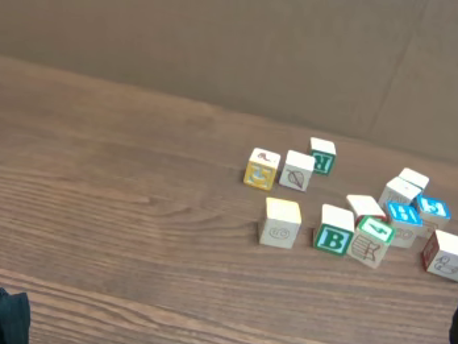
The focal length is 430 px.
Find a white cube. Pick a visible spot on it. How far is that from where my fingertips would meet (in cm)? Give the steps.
Where the fingertips would meet: pixel (220, 313), depth ≈ 9.5 cm
White cube: pixel (299, 162), depth ≈ 46.2 cm
Forward = object depth − fingertip depth = 46.2 − 9.5 = 36.7 cm
Right of the fingertips ≈ 8.2 cm
Down from the fingertips ≈ -3.3 cm
Total distance = √(forward² + right² + down²) = √(36.7² + 8.2² + (-3.3)²) = 37.7 cm
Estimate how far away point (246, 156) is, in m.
0.516
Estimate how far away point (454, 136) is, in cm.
61.1
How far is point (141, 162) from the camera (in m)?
0.454
